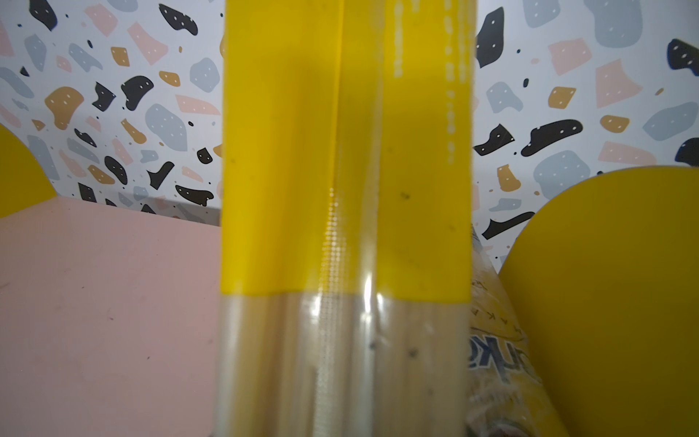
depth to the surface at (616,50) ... 22.5 cm
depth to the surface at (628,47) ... 22.2 cm
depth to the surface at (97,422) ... 12.3 cm
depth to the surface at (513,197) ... 30.3 cm
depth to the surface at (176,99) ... 31.4 cm
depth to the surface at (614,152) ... 26.2 cm
